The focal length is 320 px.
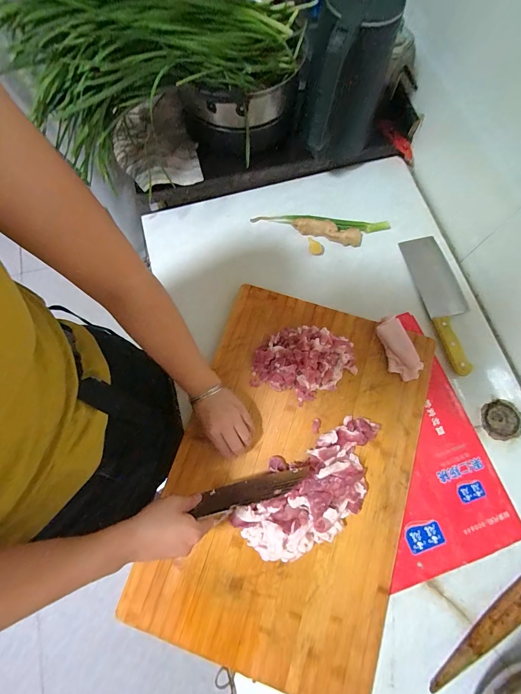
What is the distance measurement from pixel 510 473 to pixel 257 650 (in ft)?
1.57

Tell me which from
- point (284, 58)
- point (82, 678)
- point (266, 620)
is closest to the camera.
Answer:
point (266, 620)

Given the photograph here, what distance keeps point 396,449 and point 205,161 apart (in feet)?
2.23

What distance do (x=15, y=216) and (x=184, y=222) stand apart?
0.50 metres

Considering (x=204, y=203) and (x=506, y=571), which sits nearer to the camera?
(x=506, y=571)

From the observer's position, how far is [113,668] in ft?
3.35

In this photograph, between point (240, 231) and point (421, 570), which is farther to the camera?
point (240, 231)

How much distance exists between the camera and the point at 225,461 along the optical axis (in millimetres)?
528

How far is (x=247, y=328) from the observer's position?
58.7cm

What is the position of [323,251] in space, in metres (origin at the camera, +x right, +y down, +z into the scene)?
(0.130, -0.195, 0.658)

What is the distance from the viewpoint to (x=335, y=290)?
2.135 feet

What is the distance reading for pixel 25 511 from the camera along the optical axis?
337mm

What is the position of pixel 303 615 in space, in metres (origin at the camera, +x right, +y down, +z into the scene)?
(0.061, 0.386, 0.462)

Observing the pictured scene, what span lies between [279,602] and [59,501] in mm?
338

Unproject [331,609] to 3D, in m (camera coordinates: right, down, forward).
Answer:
(0.103, 0.379, 0.463)

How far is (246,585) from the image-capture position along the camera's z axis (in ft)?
1.56

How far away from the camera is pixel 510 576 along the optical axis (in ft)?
1.60

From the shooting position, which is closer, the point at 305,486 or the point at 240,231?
the point at 305,486

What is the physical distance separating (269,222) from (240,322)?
0.793 ft

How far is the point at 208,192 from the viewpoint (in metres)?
0.69

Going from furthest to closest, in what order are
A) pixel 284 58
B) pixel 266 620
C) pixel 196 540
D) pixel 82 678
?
1. pixel 82 678
2. pixel 284 58
3. pixel 266 620
4. pixel 196 540

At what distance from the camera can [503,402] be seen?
1.862 ft

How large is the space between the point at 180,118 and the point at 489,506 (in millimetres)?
889
